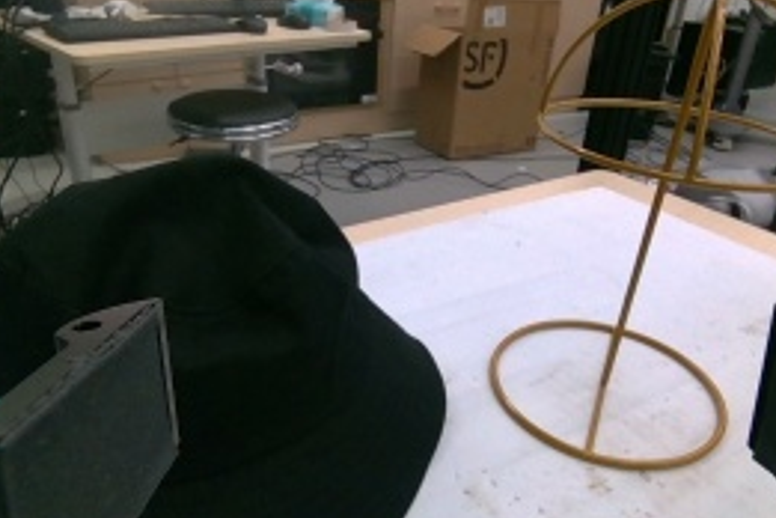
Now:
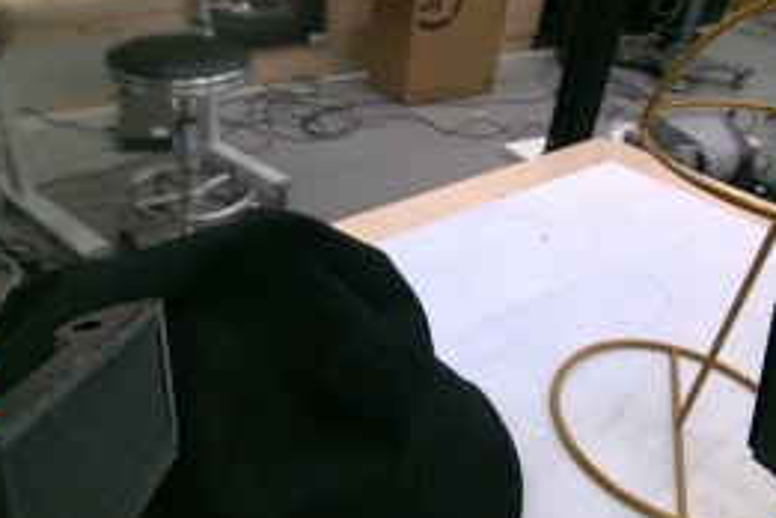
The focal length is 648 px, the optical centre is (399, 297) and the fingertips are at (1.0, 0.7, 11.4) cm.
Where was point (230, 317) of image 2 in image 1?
[182, 226]
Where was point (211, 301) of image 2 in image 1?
[162, 212]
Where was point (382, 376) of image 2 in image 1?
[292, 273]
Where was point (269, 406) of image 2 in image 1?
[206, 293]
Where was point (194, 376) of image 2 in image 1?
[150, 263]
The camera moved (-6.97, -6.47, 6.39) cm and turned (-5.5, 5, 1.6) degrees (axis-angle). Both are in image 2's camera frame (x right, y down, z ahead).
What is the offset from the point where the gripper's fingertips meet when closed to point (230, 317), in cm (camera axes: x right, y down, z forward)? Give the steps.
Same point in image 1: (182, 226)
Lens distortion: small
Without the rotation = (182, 226) rotated by (5.5, -5, -1.6) degrees = (110, 166)
Parallax in y = 166 - 317 = -151 px
Pixels from centre = 166 - 297 = -131 px
Depth = (focal length * move down - pixels from centre * move ahead) / parallax = (648 * (-6.47) - (-131) * 6.39) / (-151) = (-4192.56 - (-837.09)) / (-151) = -3355.47 / (-151) = 22.2 cm
Right of the camera = (x - centre x) * depth / focal length = (230 - 399) * 22.2 / 648 = -5.8 cm
Down from the camera = (y - centre y) * depth / focal length = (317 - 297) * 22.2 / 648 = 0.7 cm
Offset = (right, down, depth) - fingertips = (-5.8, 0.7, 22.2) - (1.0, 0.7, 11.4) = (-6.8, 0.0, 10.8) cm
Between the fingers? no
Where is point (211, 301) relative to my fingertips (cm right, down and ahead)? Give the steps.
Same point in image 1: (162, 212)
Lens distortion: small
Without the rotation = (162, 212) rotated by (5.5, -5, -1.6) degrees = (87, 151)
Parallax in y = 151 - 301 = -150 px
Pixels from centre = 151 - 297 = -146 px
Depth = (focal length * move down - pixels from centre * move ahead) / parallax = (648 * (-6.47) - (-146) * 6.39) / (-150) = (-4192.56 - (-932.94)) / (-150) = -3259.62 / (-150) = 21.7 cm
Right of the camera = (x - centre x) * depth / focal length = (211 - 399) * 21.7 / 648 = -6.3 cm
Down from the camera = (y - centre y) * depth / focal length = (301 - 297) * 21.7 / 648 = 0.1 cm
Offset = (right, down, depth) - fingertips = (-6.3, 0.1, 21.7) - (1.0, 0.7, 11.4) = (-7.3, -0.6, 10.3) cm
Between the fingers? no
